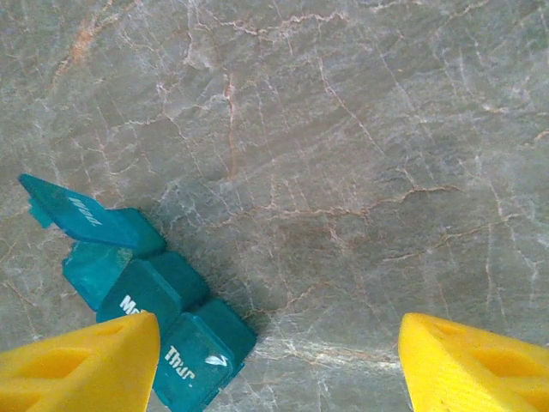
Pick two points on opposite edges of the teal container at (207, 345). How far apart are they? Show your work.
Actual size: about 2.9 cm
Opposite edges: (169, 329), (226, 383)
Size in pixels = sqrt((226 - 169)^2 + (383 - 329)^2) = 79 px
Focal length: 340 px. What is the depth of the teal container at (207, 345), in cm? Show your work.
Depth = focal length * actual size / size in pixels = 340 * 2.9 / 79 = 12.5 cm
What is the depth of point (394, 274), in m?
0.117
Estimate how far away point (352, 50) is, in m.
0.115
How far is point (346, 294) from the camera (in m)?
0.124
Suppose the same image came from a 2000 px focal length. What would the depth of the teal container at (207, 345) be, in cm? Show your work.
Depth = focal length * actual size / size in pixels = 2000 * 2.9 / 79 = 73.4 cm
